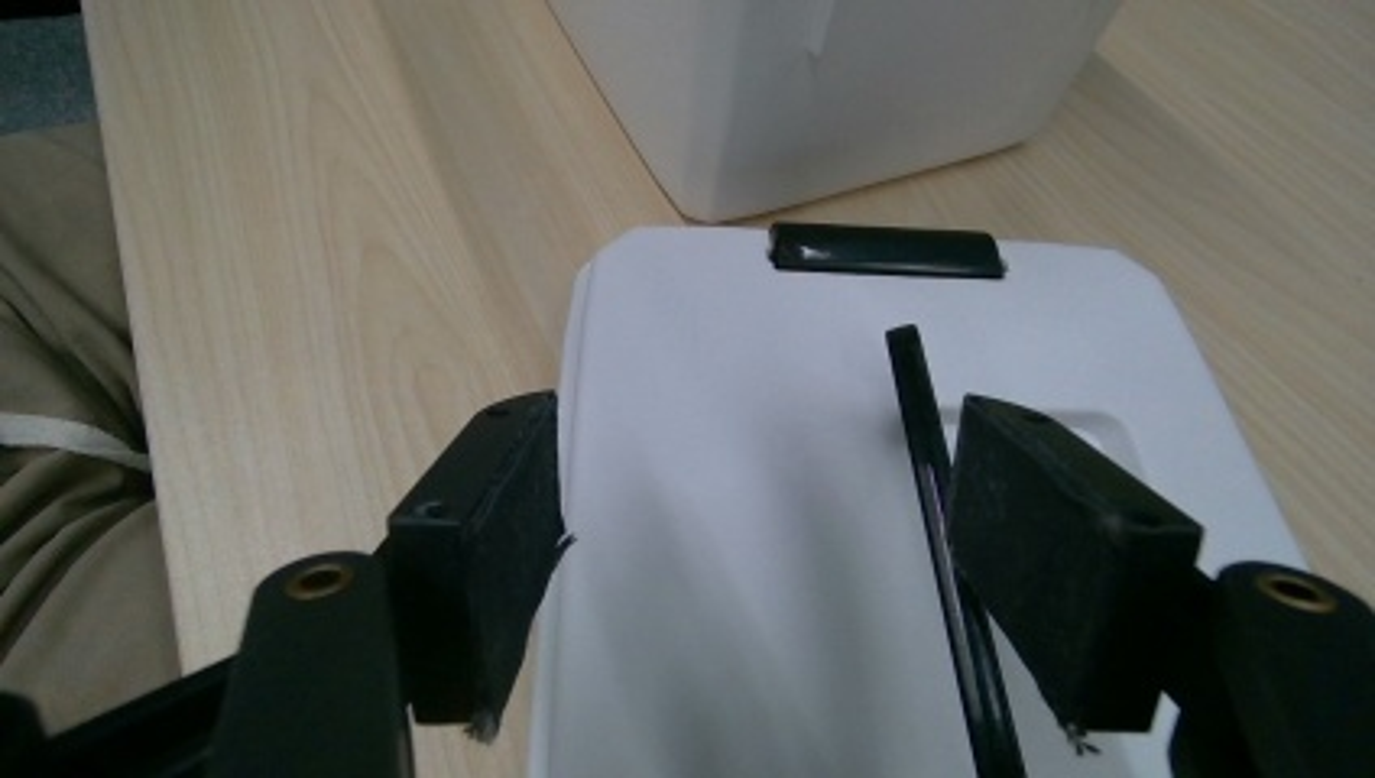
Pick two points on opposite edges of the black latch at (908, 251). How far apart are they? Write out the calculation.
Physical size ≈ 6.7 cm
Opposite edges: (769, 246), (999, 255)
Apparent size = √((999 - 769)² + (255 - 246)²) = 230 px
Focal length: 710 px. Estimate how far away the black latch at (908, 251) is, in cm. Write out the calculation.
Distance from the camera = focal length × physical size / apparent size = 710 × 6.7 / 230 = 20.7 cm
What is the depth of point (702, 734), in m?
0.135
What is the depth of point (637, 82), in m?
0.232
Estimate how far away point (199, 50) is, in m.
0.269
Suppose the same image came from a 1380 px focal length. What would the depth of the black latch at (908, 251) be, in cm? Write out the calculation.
Distance from the camera = focal length × physical size / apparent size = 1380 × 6.7 / 230 = 40.2 cm
